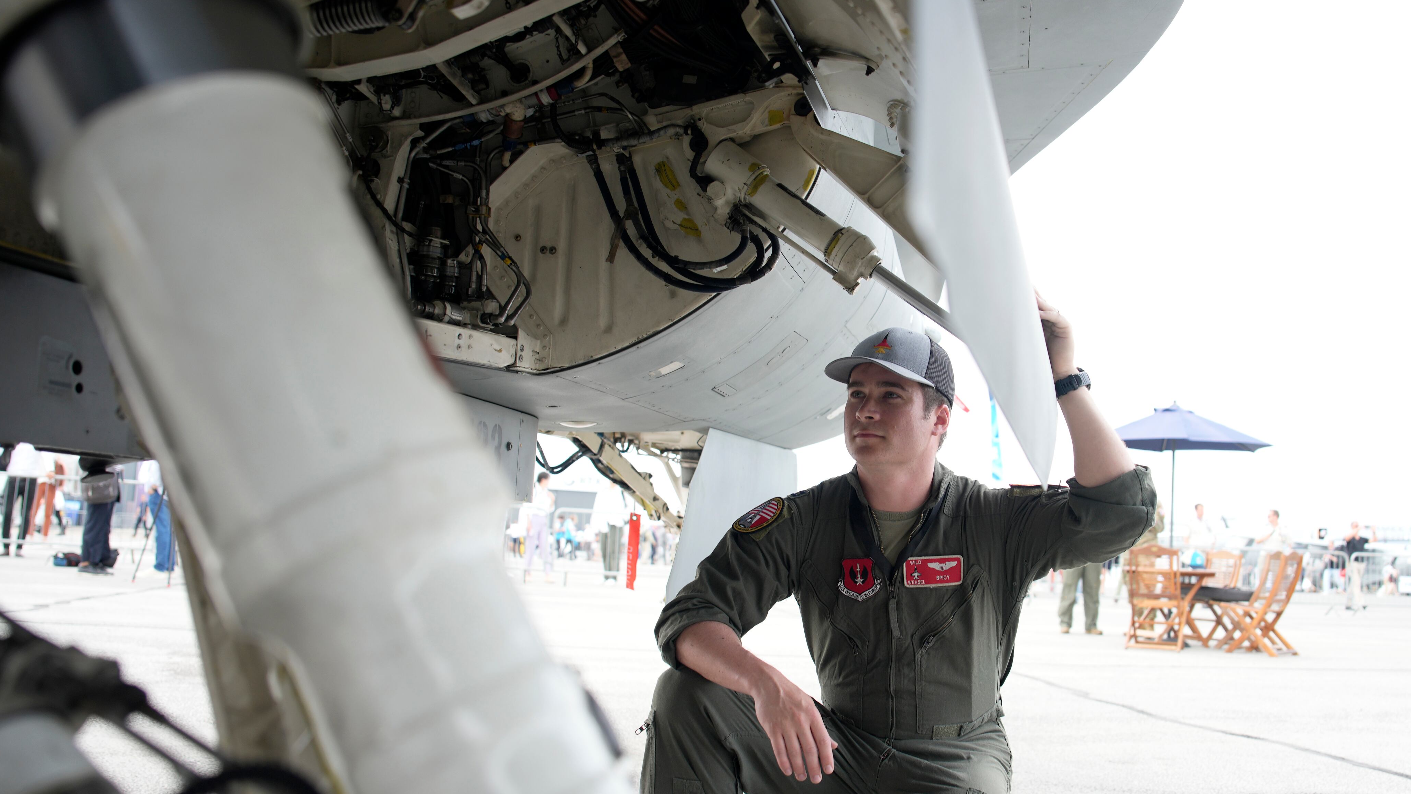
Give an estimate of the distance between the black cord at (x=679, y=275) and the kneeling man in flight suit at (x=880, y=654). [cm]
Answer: about 99.0 centimetres
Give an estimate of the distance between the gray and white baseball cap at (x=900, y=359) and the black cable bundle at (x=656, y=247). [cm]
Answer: about 62.8 centimetres
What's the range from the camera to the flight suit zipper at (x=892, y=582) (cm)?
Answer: about 199.6 centimetres
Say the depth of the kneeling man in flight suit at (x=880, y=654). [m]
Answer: about 1.987 metres
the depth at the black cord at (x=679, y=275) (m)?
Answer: about 2.498 metres
